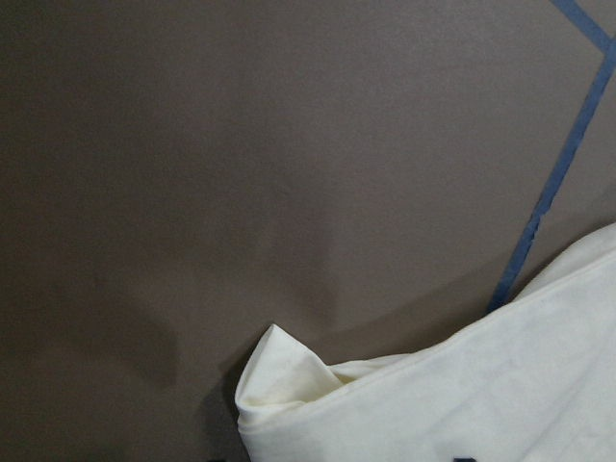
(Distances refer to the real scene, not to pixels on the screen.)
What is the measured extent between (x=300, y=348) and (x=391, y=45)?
0.462 feet

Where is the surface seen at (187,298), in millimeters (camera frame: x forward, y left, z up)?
(182, 49, -26)

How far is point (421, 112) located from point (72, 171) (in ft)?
0.493

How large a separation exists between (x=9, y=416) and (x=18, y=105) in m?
0.112

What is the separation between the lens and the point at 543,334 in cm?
22.4

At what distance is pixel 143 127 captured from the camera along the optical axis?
171 mm

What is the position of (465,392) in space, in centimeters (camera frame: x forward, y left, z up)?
(20.6, -7.2, -7.3)

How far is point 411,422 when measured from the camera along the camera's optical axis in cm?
19.5

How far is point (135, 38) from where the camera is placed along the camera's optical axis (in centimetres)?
16.6

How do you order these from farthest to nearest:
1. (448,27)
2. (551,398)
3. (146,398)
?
(551,398)
(448,27)
(146,398)

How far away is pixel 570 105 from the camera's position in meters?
0.239

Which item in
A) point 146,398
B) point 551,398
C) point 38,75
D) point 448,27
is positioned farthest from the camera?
point 551,398

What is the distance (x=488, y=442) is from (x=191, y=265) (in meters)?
0.161

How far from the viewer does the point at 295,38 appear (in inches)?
7.34

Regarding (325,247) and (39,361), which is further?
(325,247)

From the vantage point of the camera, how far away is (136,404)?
0.178m

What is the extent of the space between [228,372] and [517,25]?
216 mm

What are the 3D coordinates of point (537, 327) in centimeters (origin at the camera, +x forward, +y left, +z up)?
(22.2, -11.4, -4.7)

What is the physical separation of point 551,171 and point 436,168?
72mm

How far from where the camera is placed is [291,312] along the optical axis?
197 mm

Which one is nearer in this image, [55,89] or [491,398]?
[55,89]

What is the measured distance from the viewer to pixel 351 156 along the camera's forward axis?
0.658ft
